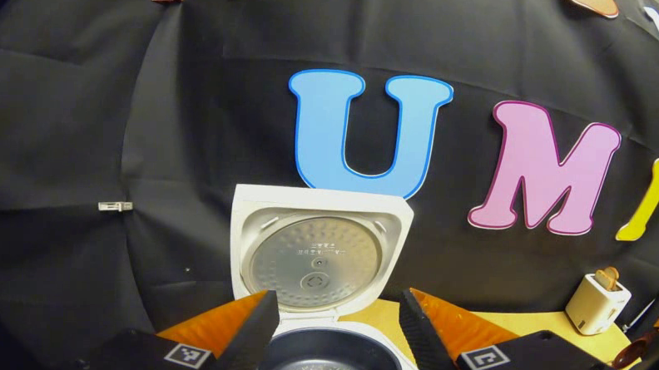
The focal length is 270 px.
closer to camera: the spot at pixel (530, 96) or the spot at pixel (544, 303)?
spot at pixel (530, 96)

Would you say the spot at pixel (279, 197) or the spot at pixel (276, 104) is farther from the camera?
spot at pixel (276, 104)

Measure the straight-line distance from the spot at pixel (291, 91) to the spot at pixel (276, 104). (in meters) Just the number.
0.05

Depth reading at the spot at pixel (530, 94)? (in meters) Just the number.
0.38

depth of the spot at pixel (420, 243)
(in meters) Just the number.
0.58

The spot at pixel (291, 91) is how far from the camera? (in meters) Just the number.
0.55

